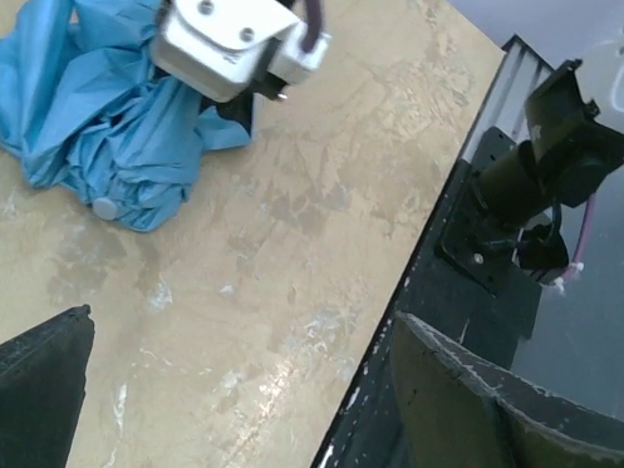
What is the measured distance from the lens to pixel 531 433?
7.6 cm

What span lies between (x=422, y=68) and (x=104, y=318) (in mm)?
440

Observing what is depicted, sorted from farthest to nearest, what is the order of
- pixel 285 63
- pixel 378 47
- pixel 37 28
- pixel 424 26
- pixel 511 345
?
pixel 424 26 > pixel 378 47 > pixel 511 345 > pixel 37 28 > pixel 285 63

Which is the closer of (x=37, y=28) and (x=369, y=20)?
(x=37, y=28)

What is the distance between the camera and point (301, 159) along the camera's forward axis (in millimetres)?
451

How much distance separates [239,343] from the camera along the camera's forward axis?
35.2 centimetres

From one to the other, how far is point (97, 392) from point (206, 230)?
131mm

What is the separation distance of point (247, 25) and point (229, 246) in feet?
0.615

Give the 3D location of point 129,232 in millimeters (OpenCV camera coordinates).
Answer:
(-120, -1, 346)

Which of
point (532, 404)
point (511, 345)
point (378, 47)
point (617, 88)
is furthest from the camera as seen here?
point (378, 47)

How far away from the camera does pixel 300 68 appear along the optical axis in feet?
0.706

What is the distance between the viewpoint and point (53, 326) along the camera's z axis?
4.73 inches

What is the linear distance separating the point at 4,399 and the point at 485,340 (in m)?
0.412

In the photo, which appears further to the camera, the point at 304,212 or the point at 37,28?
the point at 304,212

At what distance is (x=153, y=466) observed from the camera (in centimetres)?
29.4

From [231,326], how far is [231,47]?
0.195 m

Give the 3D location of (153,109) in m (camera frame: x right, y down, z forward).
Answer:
(-0.095, -0.075, 0.318)

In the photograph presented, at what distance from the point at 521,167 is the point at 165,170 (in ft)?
1.003

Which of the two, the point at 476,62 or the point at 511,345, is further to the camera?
the point at 476,62

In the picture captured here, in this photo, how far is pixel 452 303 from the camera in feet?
1.490

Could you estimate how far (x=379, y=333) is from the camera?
0.411m

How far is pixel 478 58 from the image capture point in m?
0.670

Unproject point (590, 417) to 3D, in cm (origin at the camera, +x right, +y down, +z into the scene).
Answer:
(4.3, 2.8, 8.6)
